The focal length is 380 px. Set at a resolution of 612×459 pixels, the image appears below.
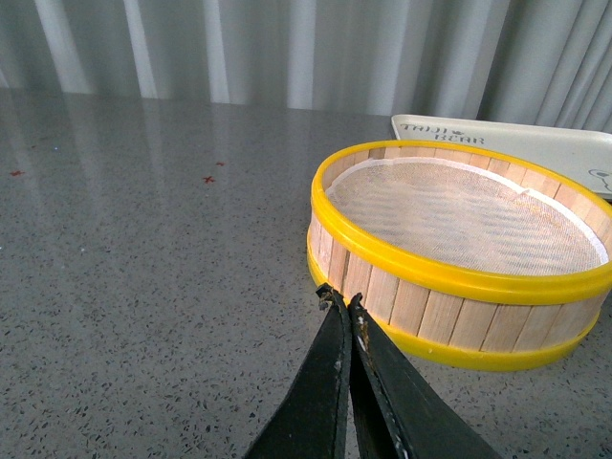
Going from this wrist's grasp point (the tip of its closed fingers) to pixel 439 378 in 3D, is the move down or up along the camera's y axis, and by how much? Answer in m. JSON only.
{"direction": "down", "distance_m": 0.060}

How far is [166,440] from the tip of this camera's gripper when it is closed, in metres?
0.13

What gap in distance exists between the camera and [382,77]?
0.68m

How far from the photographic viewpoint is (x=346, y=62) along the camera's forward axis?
0.68 m

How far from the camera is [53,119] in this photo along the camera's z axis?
60.2 cm

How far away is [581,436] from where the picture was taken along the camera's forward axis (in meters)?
0.19

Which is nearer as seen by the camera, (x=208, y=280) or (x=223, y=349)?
(x=223, y=349)

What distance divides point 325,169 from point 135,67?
58.0cm

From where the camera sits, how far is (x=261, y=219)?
1.183ft

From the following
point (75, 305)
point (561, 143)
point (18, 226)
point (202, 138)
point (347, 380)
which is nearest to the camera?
point (347, 380)

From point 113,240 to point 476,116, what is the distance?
67.3cm

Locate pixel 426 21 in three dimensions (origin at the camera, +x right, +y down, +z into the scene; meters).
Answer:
(0.198, -0.352, 0.622)

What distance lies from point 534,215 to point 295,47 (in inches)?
19.43

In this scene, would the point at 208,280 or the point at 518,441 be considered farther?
the point at 208,280

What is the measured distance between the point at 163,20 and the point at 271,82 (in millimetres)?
208

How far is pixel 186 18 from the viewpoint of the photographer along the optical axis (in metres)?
0.65

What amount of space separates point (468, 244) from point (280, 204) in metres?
0.18

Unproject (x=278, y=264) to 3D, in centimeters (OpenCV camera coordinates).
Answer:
(-2.1, 2.3, 30.1)

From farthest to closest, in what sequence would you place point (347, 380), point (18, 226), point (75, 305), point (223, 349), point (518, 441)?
1. point (18, 226)
2. point (75, 305)
3. point (223, 349)
4. point (518, 441)
5. point (347, 380)

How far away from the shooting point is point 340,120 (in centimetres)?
69.3

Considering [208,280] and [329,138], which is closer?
[208,280]

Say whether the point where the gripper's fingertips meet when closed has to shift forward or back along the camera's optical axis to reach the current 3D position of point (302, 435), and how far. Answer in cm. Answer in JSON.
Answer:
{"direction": "back", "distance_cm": 4.3}

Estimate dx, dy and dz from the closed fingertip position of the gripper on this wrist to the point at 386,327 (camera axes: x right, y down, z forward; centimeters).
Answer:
(4.0, 3.4, 12.8)

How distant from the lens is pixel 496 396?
0.21 meters

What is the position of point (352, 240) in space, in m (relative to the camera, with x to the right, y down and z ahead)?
(0.028, 0.003, 0.226)

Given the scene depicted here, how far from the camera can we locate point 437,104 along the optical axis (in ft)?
2.31

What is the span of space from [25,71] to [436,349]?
88.2cm
